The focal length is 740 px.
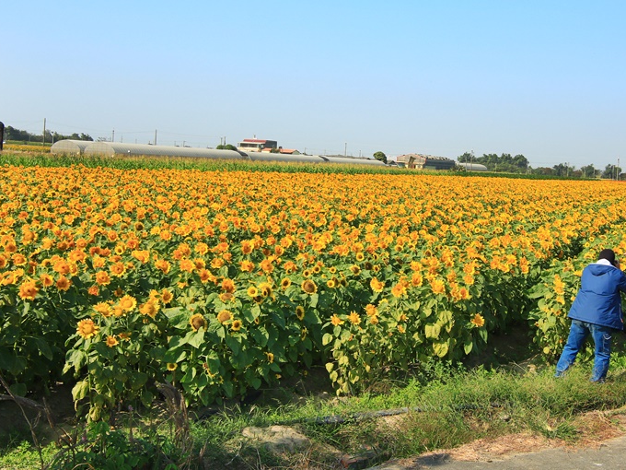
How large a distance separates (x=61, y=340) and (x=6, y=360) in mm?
635

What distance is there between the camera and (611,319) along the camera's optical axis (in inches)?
241

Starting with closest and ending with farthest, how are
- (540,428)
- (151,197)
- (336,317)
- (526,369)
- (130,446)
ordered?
(130,446)
(540,428)
(336,317)
(526,369)
(151,197)

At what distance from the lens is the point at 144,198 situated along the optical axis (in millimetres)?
11730

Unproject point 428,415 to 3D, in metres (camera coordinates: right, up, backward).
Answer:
(0.78, -1.22, -4.94)

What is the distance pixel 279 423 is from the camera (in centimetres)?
479

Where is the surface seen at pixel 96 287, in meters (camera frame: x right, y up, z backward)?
(-1.67, -0.40, -5.83)

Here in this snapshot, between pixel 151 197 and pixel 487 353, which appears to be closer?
pixel 487 353

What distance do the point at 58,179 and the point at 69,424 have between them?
1042 centimetres

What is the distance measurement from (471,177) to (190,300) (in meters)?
39.0

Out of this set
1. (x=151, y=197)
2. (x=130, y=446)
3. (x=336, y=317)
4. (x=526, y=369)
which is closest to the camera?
(x=130, y=446)

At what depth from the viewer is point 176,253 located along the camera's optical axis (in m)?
6.70

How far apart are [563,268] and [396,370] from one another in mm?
2721

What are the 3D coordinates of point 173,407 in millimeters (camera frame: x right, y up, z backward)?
(-711, -884, -3832)

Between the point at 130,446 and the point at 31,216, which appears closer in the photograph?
the point at 130,446

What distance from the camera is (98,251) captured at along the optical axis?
272 inches

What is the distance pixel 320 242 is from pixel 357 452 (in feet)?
11.5

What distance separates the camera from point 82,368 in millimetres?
5689

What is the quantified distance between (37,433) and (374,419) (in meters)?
2.28

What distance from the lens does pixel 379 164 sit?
6245 cm

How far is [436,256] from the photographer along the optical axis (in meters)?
8.04

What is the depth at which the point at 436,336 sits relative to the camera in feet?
19.7

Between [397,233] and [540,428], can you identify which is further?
[397,233]
